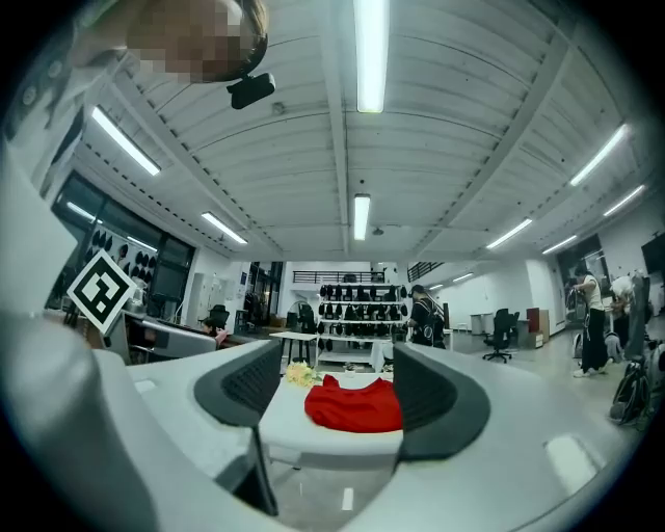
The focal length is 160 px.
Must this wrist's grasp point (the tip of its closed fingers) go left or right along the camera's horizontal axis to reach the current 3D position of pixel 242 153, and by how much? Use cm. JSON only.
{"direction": "left", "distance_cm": 106.4}

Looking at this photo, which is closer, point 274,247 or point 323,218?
point 323,218

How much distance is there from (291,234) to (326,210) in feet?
4.146

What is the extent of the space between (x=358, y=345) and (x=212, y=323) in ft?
12.981

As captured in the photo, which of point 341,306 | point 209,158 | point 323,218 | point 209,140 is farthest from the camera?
point 341,306

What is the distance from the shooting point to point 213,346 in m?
0.161

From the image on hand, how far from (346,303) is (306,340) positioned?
4.402ft

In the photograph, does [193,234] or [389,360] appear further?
[193,234]

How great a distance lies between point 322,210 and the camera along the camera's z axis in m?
2.667

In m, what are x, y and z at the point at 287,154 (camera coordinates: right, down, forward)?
(-0.523, -1.318, 1.579)

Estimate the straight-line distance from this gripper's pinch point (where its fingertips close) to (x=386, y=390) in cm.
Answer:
73.7

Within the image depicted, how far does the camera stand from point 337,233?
3.454m

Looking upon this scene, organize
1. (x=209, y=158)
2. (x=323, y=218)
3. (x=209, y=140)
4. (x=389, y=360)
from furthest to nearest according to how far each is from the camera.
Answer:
(x=323, y=218) → (x=389, y=360) → (x=209, y=158) → (x=209, y=140)

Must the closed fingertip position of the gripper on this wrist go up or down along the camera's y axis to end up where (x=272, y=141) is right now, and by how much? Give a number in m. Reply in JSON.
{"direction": "up", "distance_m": 1.429}

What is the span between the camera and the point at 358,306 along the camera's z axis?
3.396 metres

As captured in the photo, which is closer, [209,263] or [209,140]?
[209,140]

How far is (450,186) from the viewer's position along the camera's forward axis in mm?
1821

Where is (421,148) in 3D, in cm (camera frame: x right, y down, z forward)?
(99.7, -132.7, 137.2)

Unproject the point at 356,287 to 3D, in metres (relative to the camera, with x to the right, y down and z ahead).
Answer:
(0.555, 0.459, 3.465)

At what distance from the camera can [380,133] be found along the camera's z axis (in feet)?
4.243

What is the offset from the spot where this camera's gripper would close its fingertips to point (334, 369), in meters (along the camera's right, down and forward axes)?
(0.049, 2.052, 2.790)

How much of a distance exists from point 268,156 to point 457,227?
11.500 feet

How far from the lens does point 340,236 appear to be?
3.595 metres

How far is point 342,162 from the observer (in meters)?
1.513

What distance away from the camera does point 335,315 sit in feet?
11.262

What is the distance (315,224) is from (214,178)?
1950 millimetres

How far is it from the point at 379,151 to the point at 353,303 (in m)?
2.845
